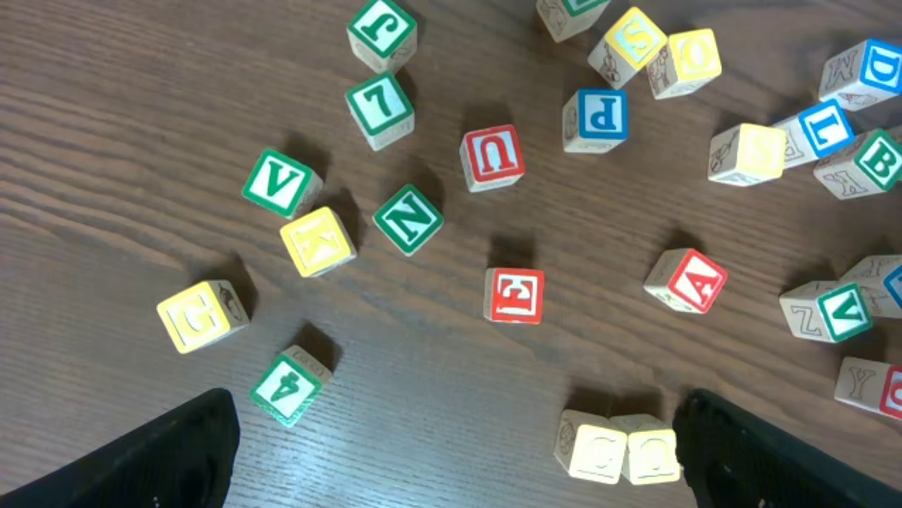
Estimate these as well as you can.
- Hey, if I nudge the gripper 30 centimetres forward, are the fingertips going to end up short of the wooden block located at (381,106)?
A. No B. Yes
- A.
- Can you tell me whether the cube located at (296,378) is within 8.6 centimetres of the gripper's fingertips in a straight line?
A. Yes B. No
- B.
- With the wooden block located at (381,106) as the reference, is the cube located at (296,378) down or up on screen?
A. down B. up
- A.
- To open up space between the gripper and the wooden block located at (381,106), which way should the gripper move sideways?
A. left B. right
- B.
